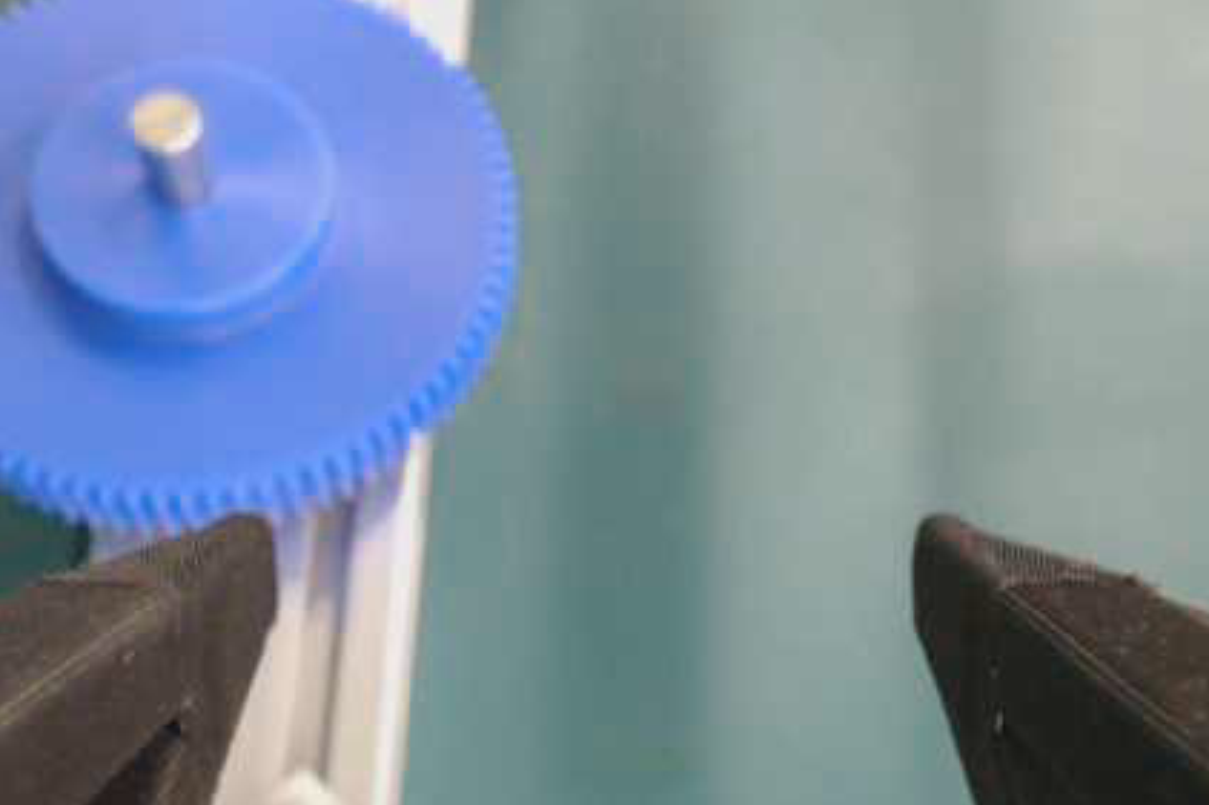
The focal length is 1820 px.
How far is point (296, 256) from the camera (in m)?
0.327
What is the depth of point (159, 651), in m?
0.134
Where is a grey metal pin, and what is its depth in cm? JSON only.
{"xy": [164, 121], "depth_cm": 31.6}
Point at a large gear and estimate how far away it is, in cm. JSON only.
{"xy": [141, 359], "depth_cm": 32.7}
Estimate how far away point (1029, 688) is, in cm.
13.3
